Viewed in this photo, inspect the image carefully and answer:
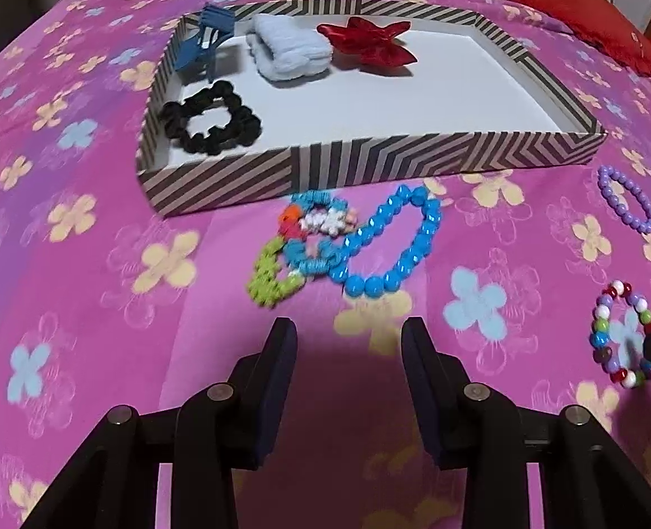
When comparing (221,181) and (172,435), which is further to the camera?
(221,181)

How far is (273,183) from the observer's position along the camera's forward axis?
6.76 inches

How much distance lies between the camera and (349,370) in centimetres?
14.5

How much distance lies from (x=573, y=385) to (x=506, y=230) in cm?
10.0

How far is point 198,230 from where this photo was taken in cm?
17.5

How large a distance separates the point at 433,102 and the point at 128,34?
38.2cm

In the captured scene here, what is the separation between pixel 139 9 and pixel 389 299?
54.7 cm

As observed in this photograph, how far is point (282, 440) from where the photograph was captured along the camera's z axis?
129mm

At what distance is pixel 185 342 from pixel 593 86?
0.525 meters

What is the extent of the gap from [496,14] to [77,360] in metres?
0.584

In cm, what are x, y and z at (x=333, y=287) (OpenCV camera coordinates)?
(0.4, 1.1, 16.3)

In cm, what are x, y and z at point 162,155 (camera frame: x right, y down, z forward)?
(-9.9, -6.3, 18.3)

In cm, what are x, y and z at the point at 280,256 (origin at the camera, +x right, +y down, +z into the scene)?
(-2.2, -0.4, 16.8)

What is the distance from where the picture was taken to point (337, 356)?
0.147 m

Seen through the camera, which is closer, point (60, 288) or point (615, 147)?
point (60, 288)

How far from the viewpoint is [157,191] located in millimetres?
156

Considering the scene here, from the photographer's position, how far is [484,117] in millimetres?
236

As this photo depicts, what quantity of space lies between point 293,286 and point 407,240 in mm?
65

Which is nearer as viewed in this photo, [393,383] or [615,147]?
[393,383]

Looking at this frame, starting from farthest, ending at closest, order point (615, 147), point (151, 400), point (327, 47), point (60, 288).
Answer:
point (615, 147) > point (327, 47) > point (60, 288) > point (151, 400)

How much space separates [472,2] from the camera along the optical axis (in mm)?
394

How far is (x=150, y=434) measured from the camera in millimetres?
69

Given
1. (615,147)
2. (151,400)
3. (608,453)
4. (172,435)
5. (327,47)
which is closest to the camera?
(608,453)
